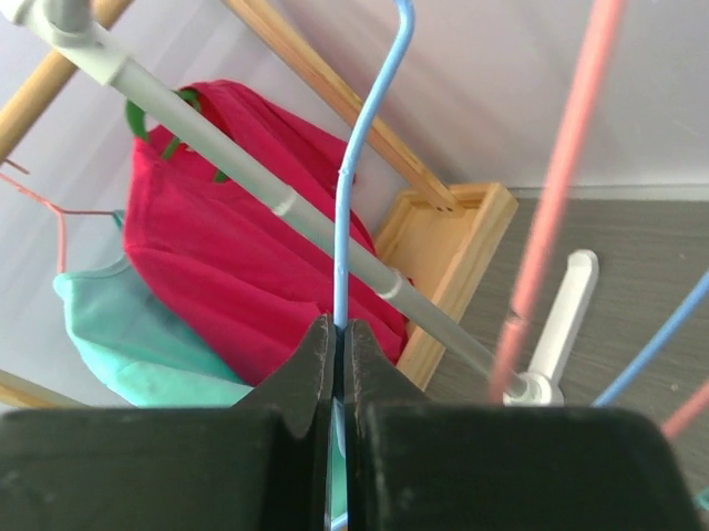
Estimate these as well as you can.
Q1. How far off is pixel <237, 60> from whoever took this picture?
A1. That's 71.3 cm.

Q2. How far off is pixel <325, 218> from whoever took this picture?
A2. That's 34.7 cm.

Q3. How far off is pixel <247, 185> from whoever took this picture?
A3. That's 31.6 cm.

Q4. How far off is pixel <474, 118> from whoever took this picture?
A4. That's 66.4 cm.

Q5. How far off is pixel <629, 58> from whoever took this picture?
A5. That's 45.7 cm.

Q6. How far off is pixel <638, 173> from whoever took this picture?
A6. That's 57.9 cm.

